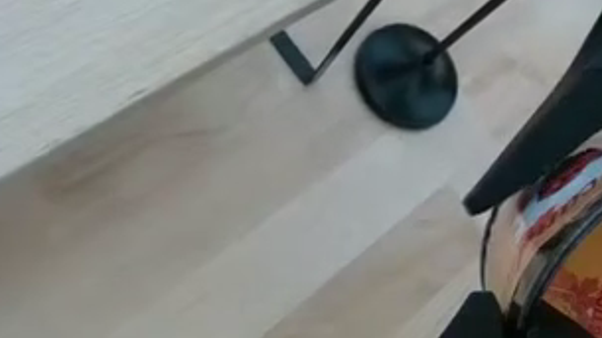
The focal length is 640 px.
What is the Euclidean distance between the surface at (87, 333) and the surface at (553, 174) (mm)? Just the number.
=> 257
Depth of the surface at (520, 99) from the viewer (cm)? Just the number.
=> 42.7
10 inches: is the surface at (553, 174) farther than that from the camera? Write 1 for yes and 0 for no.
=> 0
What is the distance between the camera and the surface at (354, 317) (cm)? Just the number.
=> 35.5
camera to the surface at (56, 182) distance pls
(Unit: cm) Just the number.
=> 33.3
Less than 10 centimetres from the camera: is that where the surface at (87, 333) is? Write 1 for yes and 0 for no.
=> 0
